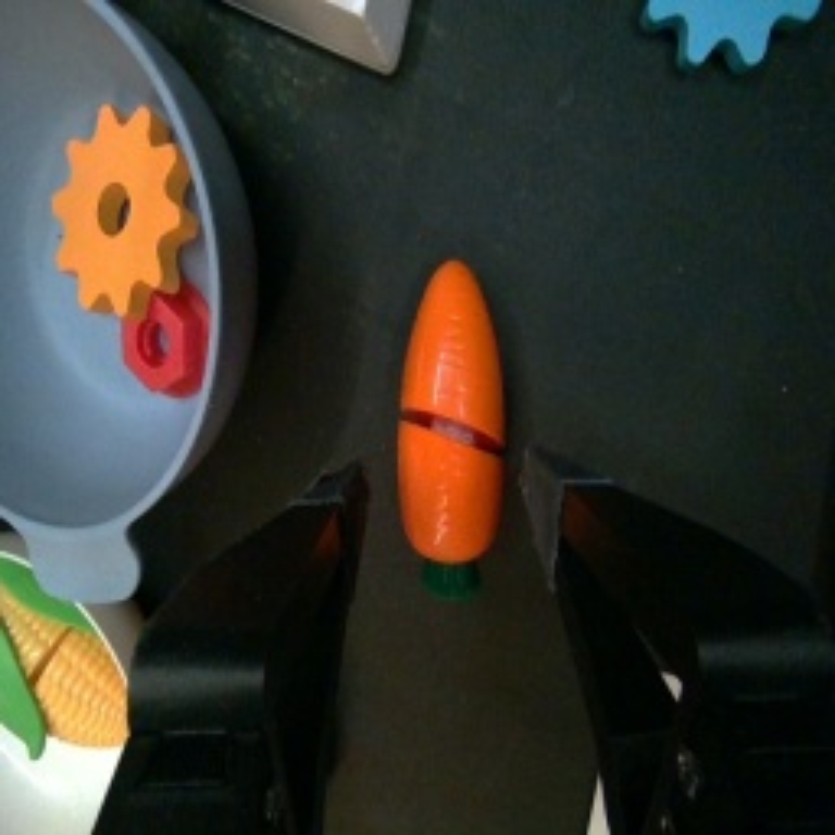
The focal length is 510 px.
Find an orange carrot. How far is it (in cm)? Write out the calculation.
Location: (455, 406)
Endpoints: (399, 425), (503, 425)
Span in pixels = 503 - 399 = 104 px
Actual span ~ 3.3 cm
Distance = focal length * actual span / span in pixels = 510 * 3.3 / 104 = 16.2 cm
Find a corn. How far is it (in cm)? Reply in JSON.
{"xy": [37, 647], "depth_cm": 19.1}
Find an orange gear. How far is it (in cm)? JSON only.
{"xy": [125, 203], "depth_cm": 17.5}
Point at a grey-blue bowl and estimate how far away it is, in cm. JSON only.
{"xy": [66, 360], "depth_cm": 19.5}
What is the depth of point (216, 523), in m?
0.206
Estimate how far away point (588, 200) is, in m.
0.163
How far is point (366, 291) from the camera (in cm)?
18.0
